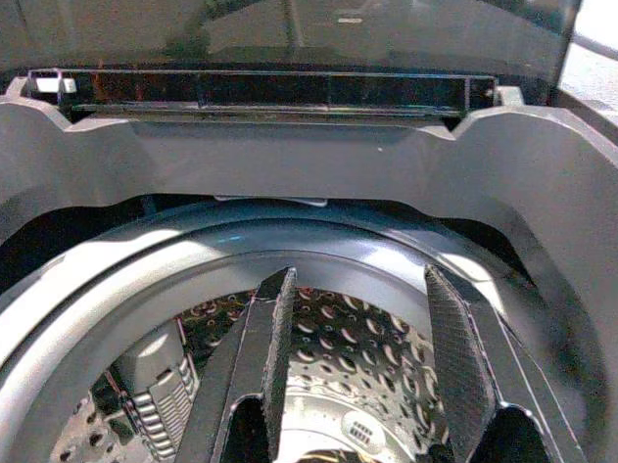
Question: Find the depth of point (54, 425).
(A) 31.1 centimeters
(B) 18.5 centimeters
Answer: A

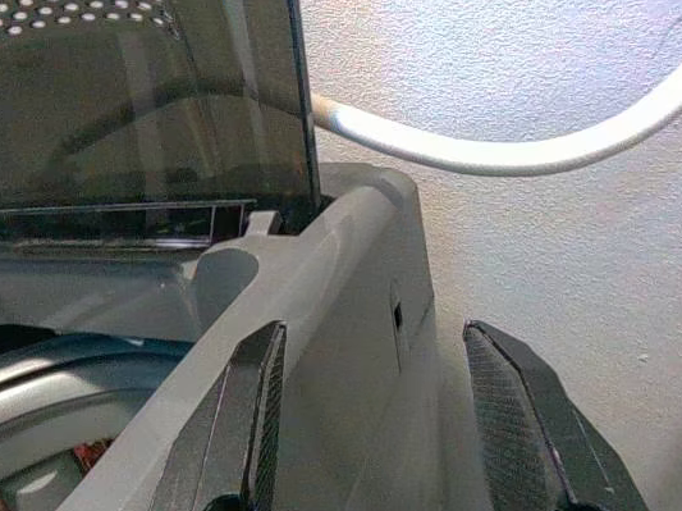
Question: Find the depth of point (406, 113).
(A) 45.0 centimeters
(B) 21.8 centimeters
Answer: A

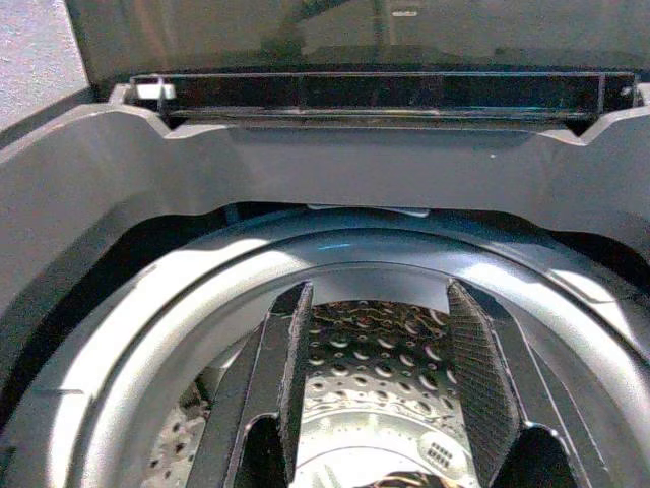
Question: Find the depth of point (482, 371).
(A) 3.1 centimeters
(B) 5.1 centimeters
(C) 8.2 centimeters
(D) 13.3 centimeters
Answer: C

